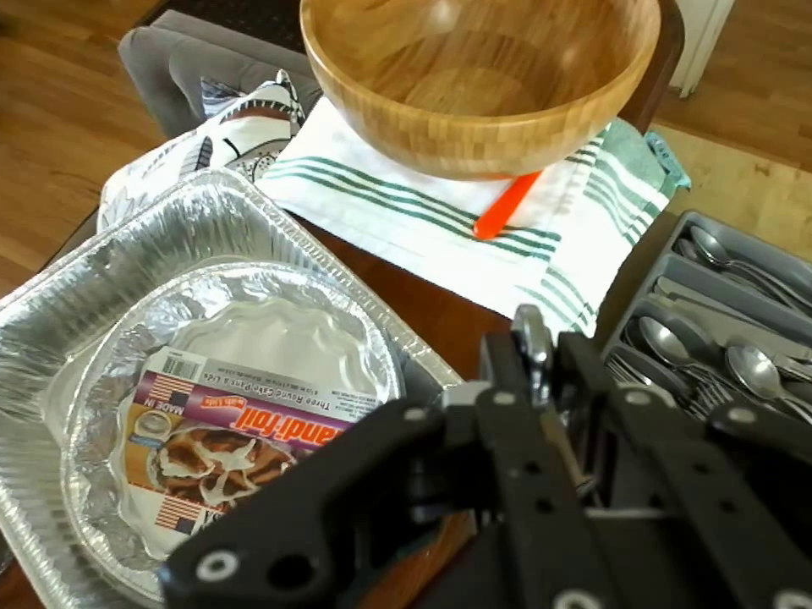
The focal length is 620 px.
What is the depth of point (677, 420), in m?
0.121
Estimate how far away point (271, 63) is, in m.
1.158
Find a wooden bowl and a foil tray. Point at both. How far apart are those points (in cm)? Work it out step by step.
Wooden bowl: at (475, 85), depth ≈ 59.9 cm
Foil tray: at (212, 218), depth ≈ 49.9 cm
Gap in the image plane ≈ 26.3 cm
Depth gap = 59.9 - 49.9 = 10.0 cm
Straight-line distance = sqrt(gap in the image plane^2 + depth gap^2) = sqrt(26.3^2 + 10.0^2) = 28.1 cm
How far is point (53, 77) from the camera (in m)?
2.186
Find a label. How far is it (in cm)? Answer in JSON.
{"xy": [223, 419], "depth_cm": 44.0}
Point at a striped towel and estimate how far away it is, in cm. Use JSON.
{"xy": [403, 212], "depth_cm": 53.6}
